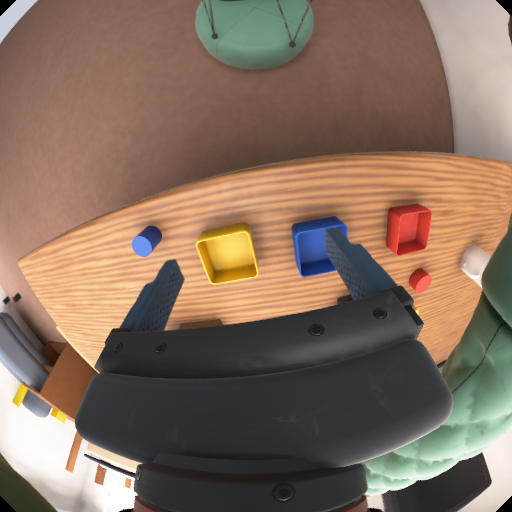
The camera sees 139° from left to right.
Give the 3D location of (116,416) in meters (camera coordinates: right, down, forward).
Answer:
(-0.039, 0.045, 0.038)

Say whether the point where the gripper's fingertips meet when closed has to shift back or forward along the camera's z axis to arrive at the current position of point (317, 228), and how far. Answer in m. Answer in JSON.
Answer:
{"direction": "forward", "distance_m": 0.172}

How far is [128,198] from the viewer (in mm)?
1038

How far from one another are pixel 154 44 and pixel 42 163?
1.101m

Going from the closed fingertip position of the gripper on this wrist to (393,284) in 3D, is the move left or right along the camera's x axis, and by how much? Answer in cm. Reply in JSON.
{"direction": "right", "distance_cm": 6.5}

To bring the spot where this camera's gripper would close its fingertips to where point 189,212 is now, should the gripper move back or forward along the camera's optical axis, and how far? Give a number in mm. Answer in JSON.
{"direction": "forward", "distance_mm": 198}

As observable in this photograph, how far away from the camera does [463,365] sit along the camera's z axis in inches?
2.75

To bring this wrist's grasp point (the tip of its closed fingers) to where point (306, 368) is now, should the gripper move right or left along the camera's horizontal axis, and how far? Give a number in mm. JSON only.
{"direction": "right", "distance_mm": 17}

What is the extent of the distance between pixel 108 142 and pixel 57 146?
479 millimetres

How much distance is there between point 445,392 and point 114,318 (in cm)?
65.0

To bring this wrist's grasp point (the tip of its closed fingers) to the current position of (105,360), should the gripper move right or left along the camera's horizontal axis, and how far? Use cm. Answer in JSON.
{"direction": "left", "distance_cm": 5.1}

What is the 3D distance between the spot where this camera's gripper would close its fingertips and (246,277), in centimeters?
21.9

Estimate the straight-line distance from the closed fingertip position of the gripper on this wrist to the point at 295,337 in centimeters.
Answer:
10.0

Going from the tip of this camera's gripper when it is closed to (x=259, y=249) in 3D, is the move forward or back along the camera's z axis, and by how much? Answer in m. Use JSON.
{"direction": "forward", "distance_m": 0.238}

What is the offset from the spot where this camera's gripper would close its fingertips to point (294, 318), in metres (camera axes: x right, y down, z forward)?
(0.016, 0.020, -0.090)

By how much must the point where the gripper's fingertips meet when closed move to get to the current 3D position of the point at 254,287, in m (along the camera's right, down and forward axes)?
(0.001, 0.065, 0.280)

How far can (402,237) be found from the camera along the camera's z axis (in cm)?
38.0

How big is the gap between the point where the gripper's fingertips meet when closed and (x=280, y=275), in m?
0.275

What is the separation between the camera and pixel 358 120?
86.2 cm

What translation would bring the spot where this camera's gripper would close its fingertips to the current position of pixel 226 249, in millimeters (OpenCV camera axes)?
(-50, -12, 232)
